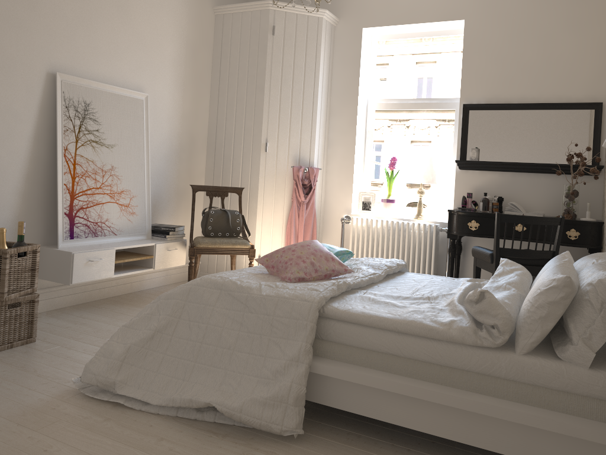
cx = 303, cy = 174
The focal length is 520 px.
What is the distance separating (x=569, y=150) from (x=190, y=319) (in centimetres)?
330

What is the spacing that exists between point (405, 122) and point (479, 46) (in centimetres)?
97

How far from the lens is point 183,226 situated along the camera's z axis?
14.1 ft

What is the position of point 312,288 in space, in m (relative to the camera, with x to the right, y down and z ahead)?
(0.04, 0.48, 2.21)

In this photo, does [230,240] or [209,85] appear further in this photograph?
[209,85]

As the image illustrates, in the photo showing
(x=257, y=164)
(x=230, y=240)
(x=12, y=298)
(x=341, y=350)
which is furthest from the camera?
(x=257, y=164)

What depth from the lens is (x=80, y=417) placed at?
2.06 m

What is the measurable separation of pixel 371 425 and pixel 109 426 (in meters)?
1.04

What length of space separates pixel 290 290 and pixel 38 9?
8.33ft

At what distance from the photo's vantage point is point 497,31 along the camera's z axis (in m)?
4.45

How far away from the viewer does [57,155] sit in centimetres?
346

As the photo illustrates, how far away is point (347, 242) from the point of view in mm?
4999

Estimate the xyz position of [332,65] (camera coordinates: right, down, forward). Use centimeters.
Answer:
(29, -108, 514)

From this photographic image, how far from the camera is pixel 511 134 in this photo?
4365 mm

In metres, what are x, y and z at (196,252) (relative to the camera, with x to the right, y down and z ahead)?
(-0.82, 0.60, 4.02)

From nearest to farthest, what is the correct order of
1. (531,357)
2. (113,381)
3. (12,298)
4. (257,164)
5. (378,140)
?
(531,357), (113,381), (12,298), (257,164), (378,140)

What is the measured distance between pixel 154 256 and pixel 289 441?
229 cm

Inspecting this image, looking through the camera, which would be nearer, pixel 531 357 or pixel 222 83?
pixel 531 357

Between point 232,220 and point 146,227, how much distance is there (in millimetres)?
675

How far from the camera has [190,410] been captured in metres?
2.12

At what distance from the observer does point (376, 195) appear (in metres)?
5.15

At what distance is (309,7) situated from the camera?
480 cm

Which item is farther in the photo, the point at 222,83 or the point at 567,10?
the point at 222,83
